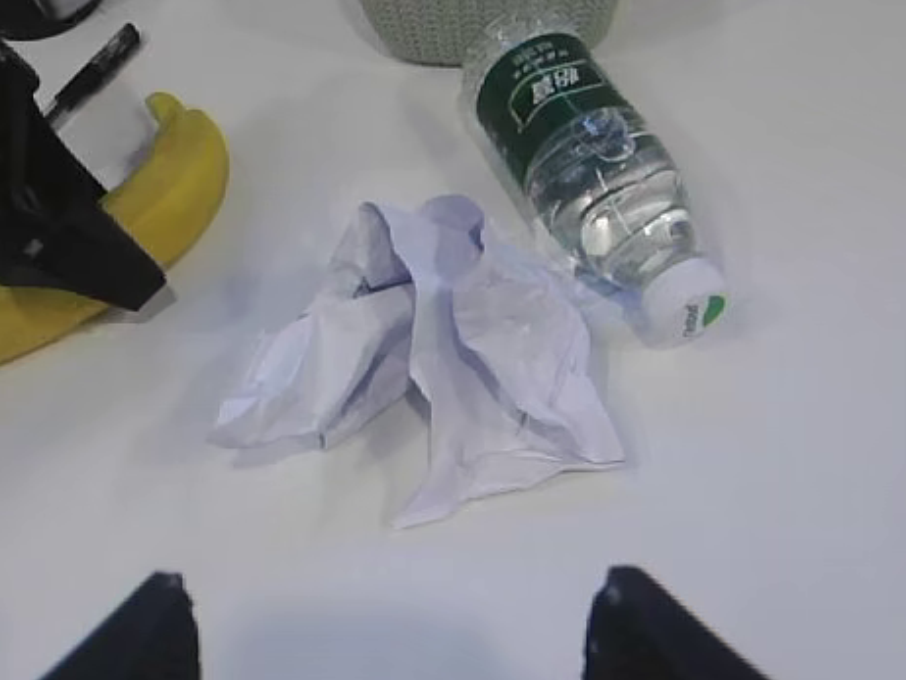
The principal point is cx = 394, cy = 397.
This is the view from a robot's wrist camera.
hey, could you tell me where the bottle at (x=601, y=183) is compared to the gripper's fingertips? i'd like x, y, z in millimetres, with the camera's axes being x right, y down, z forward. [86, -114, 276]
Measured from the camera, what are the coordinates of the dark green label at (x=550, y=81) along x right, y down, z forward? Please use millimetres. [67, -137, 418]
